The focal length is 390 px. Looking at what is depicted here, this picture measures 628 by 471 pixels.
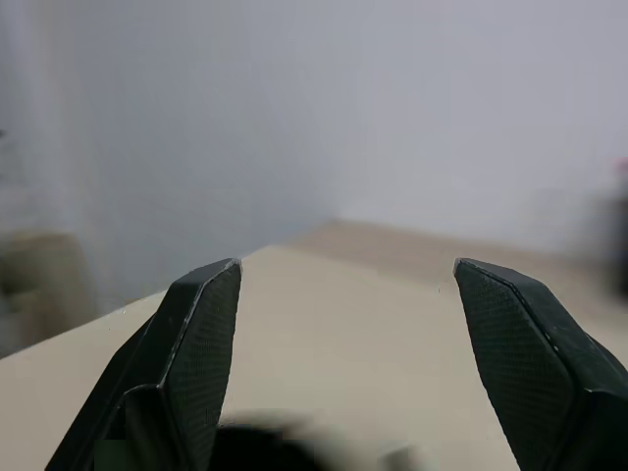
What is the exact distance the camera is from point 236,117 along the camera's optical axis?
819 mm

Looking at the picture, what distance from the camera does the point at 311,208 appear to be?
808 millimetres

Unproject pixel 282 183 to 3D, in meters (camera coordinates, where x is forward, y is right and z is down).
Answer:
(0.820, -0.069, -0.111)

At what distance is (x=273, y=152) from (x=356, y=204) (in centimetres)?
20.7

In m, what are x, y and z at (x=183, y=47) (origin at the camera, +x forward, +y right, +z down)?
(0.825, -0.281, -0.406)

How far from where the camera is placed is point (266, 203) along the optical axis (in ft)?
2.795

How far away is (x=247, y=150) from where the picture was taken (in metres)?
0.831

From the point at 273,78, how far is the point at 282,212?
273 millimetres

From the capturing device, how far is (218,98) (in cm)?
82.5

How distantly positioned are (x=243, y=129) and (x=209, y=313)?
794 millimetres

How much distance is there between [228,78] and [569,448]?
854 millimetres

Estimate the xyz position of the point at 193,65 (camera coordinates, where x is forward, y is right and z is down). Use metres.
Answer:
(0.827, -0.260, -0.368)

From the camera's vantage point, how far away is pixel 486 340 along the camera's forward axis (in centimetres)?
8.5

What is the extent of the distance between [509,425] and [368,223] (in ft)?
2.283

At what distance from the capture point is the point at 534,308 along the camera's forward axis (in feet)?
0.226

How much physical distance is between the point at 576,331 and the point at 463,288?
0.036 meters

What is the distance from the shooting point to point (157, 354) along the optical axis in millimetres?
60

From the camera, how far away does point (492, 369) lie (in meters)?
0.082
